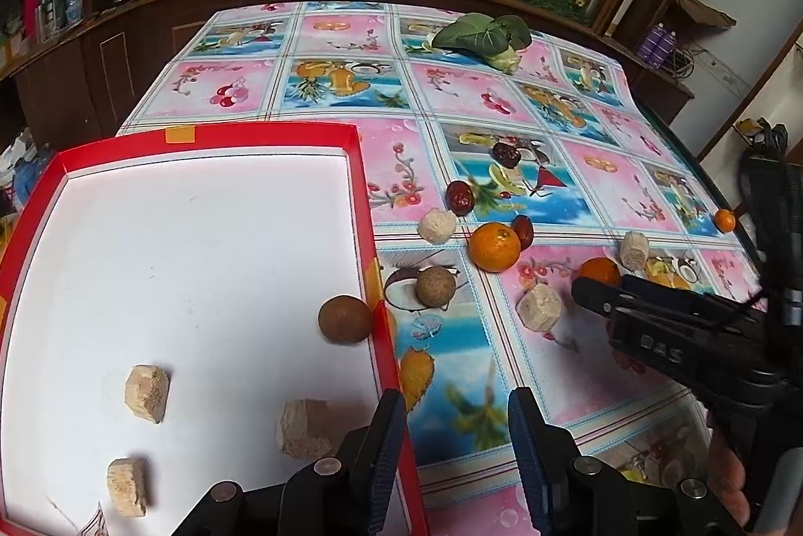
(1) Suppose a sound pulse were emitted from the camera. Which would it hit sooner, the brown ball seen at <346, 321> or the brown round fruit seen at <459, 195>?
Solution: the brown ball
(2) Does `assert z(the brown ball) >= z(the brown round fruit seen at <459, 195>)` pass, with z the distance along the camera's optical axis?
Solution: no
